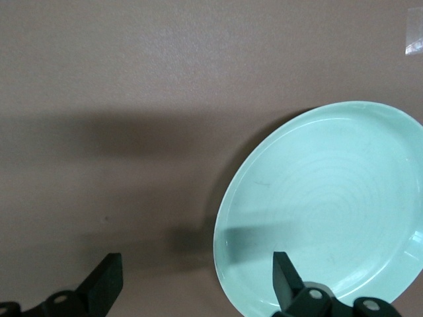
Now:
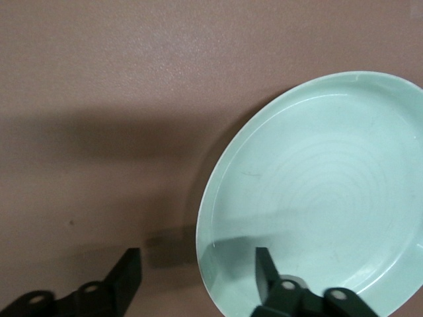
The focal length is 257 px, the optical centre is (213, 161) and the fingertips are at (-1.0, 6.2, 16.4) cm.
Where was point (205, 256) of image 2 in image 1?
[218, 252]
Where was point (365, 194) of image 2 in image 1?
[361, 205]
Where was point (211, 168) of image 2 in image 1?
[230, 177]
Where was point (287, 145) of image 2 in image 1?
[295, 160]
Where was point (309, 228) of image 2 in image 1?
[310, 232]
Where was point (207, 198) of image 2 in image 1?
[224, 203]
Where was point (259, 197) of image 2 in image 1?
[268, 202]
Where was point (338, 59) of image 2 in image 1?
[342, 87]
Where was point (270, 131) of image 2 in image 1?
[281, 147]
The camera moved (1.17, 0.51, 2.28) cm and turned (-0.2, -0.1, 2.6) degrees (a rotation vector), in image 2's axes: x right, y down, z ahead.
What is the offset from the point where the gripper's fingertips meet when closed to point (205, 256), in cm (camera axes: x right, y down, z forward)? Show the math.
In image 1: (218, 252)
Lens distortion: small
With the camera's turn undone = (218, 252) rotated by (0.2, 0.1, -2.6) degrees = (223, 251)
Parallax in x = 223 − 205 = 18 px
Pixels from centre = 223 − 213 = 10 px
Depth = (focal length × move right − pixels from centre × move ahead) ÷ parallax = (257 × 1.17 − 10 × 2.28) ÷ 18 = (300.69 − 22.8) ÷ 18 = 277.89 ÷ 18 = 15.4 cm
Right of the camera = (x − centre x) × depth ÷ focal length = (205 − 213) × 15.4 ÷ 257 = -0.5 cm
Down from the camera = (y − centre y) × depth ÷ focal length = (256 − 161) × 15.4 ÷ 257 = 5.7 cm
Offset = (right, down, depth) − fingertips = (-0.5, 5.7, 15.4) − (-1.0, 6.2, 16.4) = (0.5, -0.5, -1.0) cm
Between the fingers? yes
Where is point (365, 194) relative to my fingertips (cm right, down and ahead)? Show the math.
In image 1: (361, 205)
Lens distortion: small
With the camera's turn undone = (361, 205) rotated by (0.2, 0.1, -2.6) degrees = (363, 197)
Parallax in y = 197 − 194 = 3 px, too small to triangulate
Depth by eye ≈ 17.4 cm
Right of the camera = (x − centre x) × depth ÷ focal length = (365 − 213) × 17.4 ÷ 257 = 10.3 cm
Down from the camera = (y − centre y) × depth ÷ focal length = (194 − 161) × 17.4 ÷ 257 = 2.2 cm
Offset = (right, down, depth) − fingertips = (10.3, 2.2, 17.4) − (-1.0, 6.2, 16.4) = (11.3, -4.0, 1.0) cm
Between the fingers? no
